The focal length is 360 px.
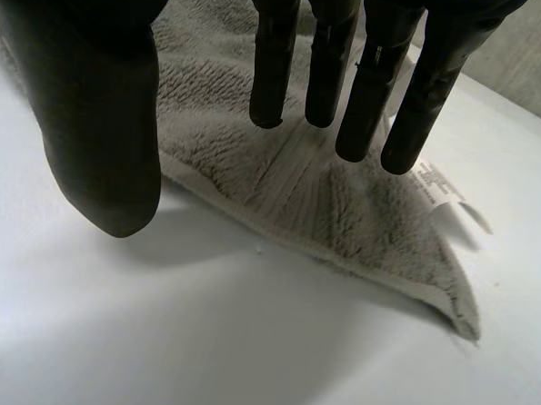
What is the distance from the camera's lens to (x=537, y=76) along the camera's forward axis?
0.552 metres

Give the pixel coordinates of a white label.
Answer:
(439, 183)

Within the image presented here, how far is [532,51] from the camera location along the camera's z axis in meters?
0.553

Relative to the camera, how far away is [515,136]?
0.488 metres

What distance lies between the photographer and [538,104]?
557 millimetres

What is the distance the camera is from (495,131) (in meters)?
0.486

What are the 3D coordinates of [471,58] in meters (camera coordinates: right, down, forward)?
(0.351, -0.252, 0.618)

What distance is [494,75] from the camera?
1.959 ft

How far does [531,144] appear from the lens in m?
0.481

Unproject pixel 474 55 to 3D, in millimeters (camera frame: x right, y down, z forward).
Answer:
(353, -255, 614)

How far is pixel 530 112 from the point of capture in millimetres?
564
